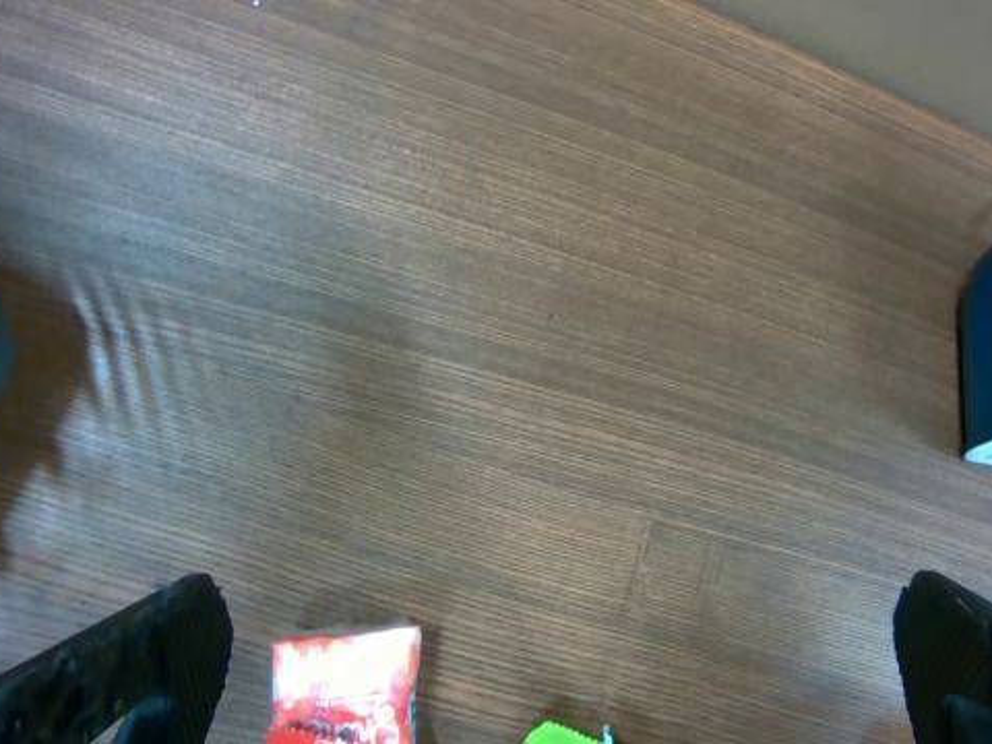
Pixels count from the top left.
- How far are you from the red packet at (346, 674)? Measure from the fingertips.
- Roughly 0.176 m
